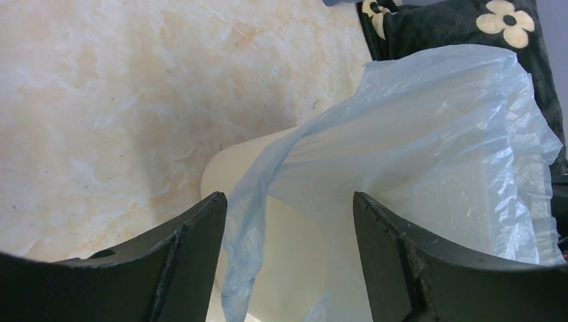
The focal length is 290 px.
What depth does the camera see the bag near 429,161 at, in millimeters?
Approximately 131 mm
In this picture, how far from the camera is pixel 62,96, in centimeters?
Approximately 23.3 cm
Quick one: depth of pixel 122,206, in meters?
Approximately 0.257 m
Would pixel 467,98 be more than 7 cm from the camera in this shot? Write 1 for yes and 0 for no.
1
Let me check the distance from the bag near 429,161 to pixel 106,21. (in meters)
Approximately 0.293 m
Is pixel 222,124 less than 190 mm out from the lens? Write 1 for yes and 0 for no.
0
